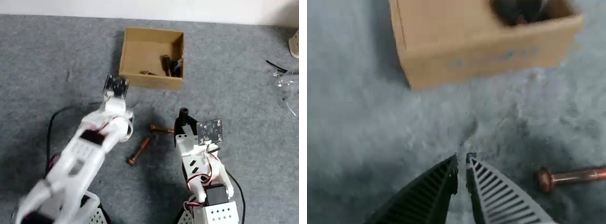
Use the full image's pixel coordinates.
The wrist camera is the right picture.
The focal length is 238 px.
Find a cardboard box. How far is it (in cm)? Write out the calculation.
Pixel: (480, 47)
Endpoints: (396, 44), (570, 44)
Size in pixels = 570 - 396 = 174 px
Actual size: about 14.7 cm
Distance = focal length * actual size / size in pixels = 238 * 14.7 / 174 = 20.1 cm
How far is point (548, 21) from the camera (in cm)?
23.6
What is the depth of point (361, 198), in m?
0.188
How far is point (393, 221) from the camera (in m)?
0.085
